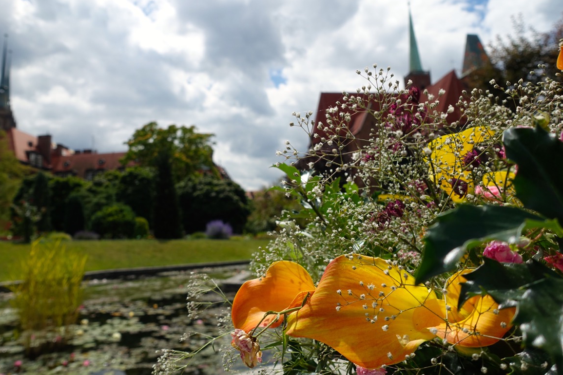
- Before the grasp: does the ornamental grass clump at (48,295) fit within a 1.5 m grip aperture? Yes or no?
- yes
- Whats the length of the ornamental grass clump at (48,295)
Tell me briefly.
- around 1.05 m
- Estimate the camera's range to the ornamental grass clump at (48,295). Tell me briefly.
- Depth: 4.36 m.
